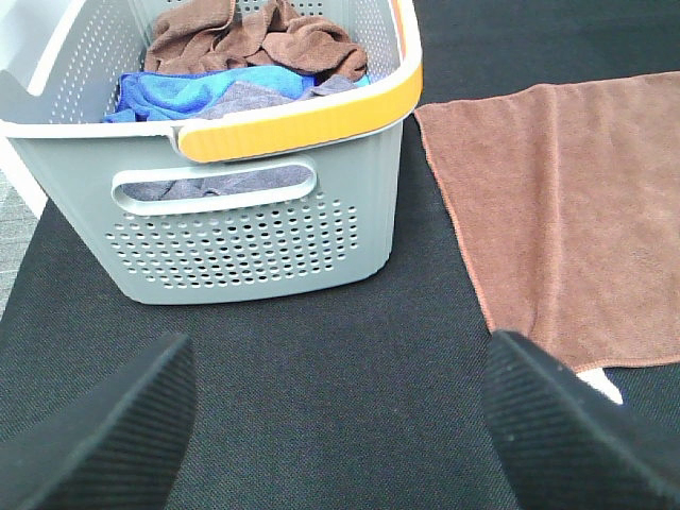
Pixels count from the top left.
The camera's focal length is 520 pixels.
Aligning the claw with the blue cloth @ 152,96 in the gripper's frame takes 0.165 meters left and 0.017 meters up.
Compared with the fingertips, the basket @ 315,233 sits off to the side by 0.013 meters left.
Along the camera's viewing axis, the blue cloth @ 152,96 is 0.485 meters out.
